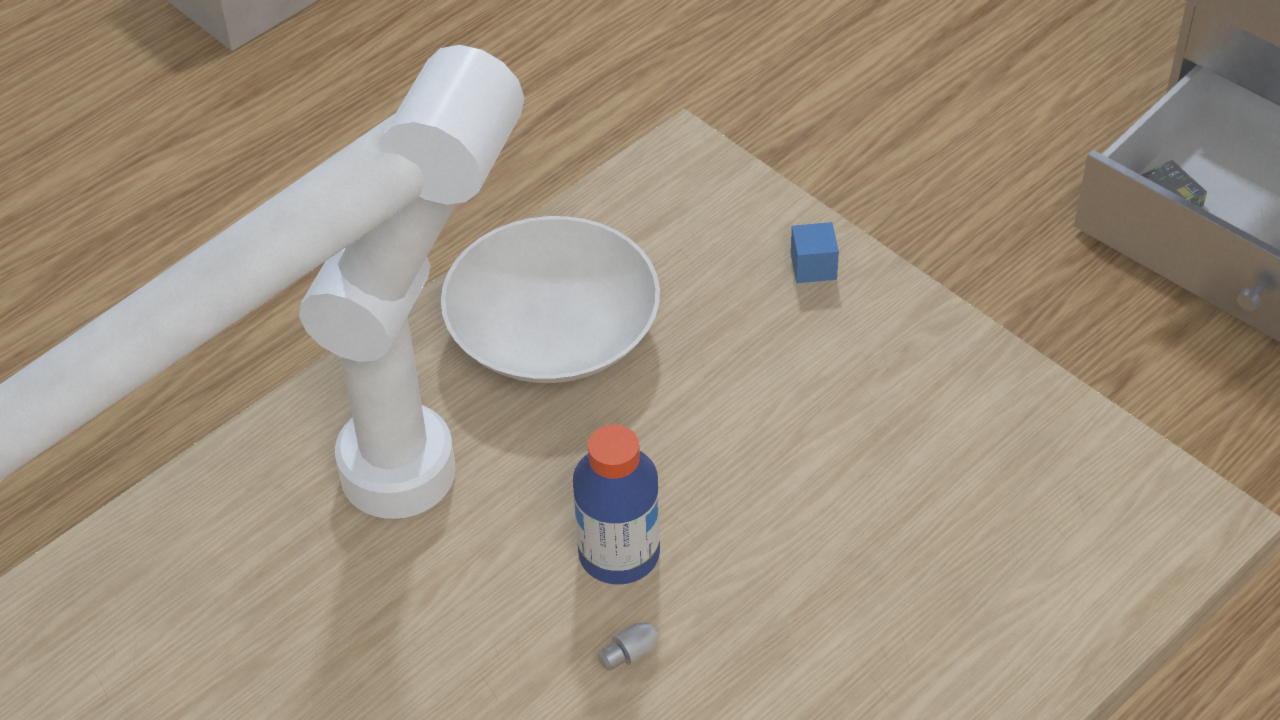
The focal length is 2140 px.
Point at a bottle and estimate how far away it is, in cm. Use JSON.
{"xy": [616, 507], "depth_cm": 125.8}
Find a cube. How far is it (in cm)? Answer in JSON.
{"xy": [814, 252], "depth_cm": 145.4}
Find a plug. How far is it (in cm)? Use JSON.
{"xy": [629, 646], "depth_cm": 126.4}
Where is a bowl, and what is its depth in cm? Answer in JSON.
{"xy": [550, 298], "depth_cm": 146.5}
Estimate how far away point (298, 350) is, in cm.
260.5
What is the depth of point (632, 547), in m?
1.29
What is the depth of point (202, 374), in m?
2.58
